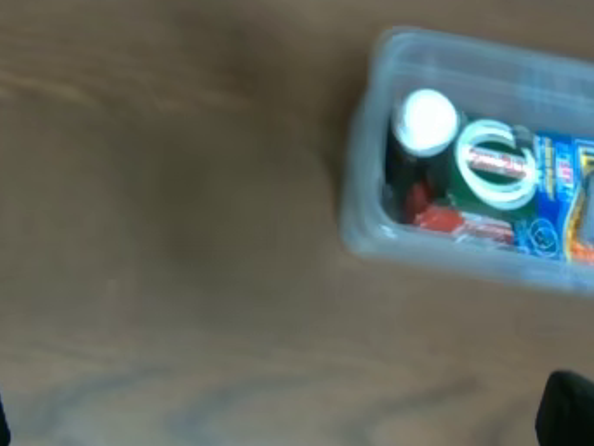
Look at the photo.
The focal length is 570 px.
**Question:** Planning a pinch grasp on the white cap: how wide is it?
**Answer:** The width across the white cap works out to 3 centimeters.

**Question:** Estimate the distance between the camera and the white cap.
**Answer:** The distance from the camera to the white cap comes out to 31 centimeters.

